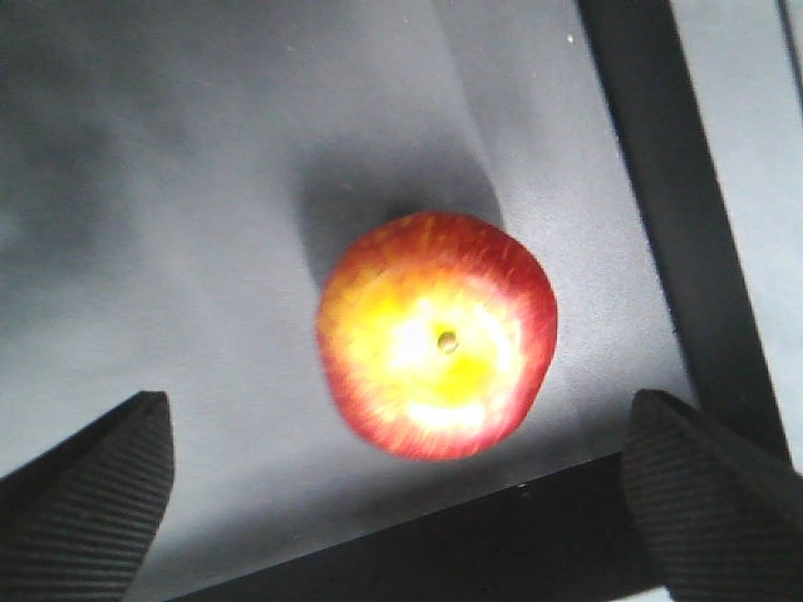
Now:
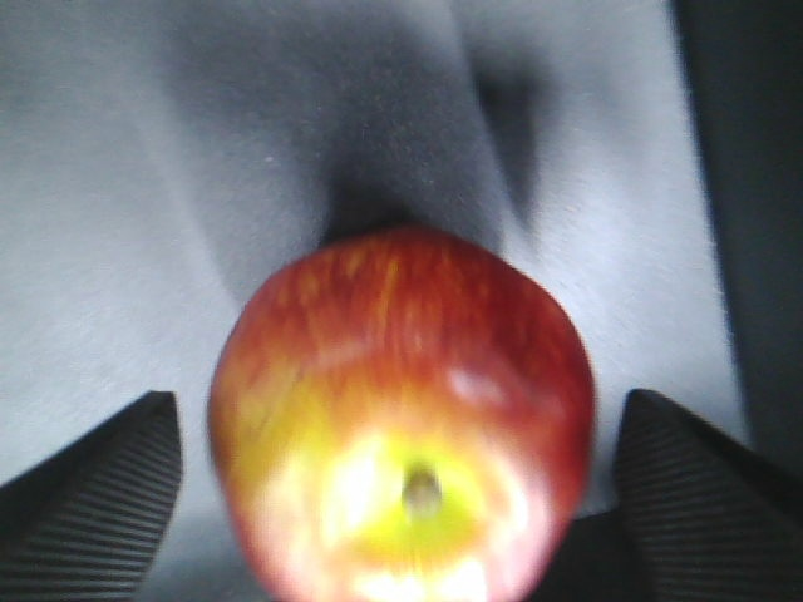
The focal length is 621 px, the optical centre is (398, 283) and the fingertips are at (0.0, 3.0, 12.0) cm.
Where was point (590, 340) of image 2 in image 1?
[567, 313]
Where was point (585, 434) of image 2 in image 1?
[548, 315]
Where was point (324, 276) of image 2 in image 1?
[389, 230]
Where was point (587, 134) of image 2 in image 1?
[554, 168]
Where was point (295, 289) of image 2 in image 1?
[372, 238]
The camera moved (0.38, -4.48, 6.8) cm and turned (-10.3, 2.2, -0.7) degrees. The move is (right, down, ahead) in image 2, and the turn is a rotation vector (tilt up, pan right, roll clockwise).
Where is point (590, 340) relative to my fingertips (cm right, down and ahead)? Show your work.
Same point in image 1: (567, 313)
Lens distortion: small
Without the rotation = (567, 313) rotated by (10.3, -2.2, 0.7) degrees = (543, 203)
Shift in y = 203 - 340 = -137 px
Pixels from centre = 203 - 283 = -80 px
Depth = (focal length * move down - pixels from centre * move ahead) / shift = (621 * (-4.48) - (-80) * 6.8) / (-137) = (-2782.08 - (-544)) / (-137) = -2238.08 / (-137) = 16.3 cm
Right of the camera = (x - centre x) * depth / focal length = (590 - 398) * 16.3 / 621 = 5.0 cm
Down from the camera = (y - centre y) * depth / focal length = (340 - 283) * 16.3 / 621 = 1.5 cm
Offset = (right, down, depth) - fingertips = (5.0, 1.5, 16.3) - (0.0, 3.0, 12.0) = (5.0, -1.5, 4.3) cm
Between the fingers? no
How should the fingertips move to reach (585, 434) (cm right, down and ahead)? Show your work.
Same point in image 1: (548, 315)
Lens distortion: small
Without the rotation = (548, 315) rotated by (10.3, -2.2, 0.7) degrees = (524, 205)
Shift in y = 205 - 434 = -229 px
Pixels from centre = 205 - 283 = -78 px
Depth = (focal length * move down - pixels from centre * move ahead) / shift = (621 * (-4.48) - (-78) * 6.8) / (-229) = (-2782.08 - (-530.4)) / (-229) = -2251.68 / (-229) = 9.8 cm
Right of the camera = (x - centre x) * depth / focal length = (585 - 398) * 9.8 / 621 = 3.0 cm
Down from the camera = (y - centre y) * depth / focal length = (434 - 283) * 9.8 / 621 = 2.4 cm
Offset = (right, down, depth) - fingertips = (3.0, 2.4, 9.8) - (0.0, 3.0, 12.0) = (3.0, -0.6, -2.2) cm
Between the fingers? maybe
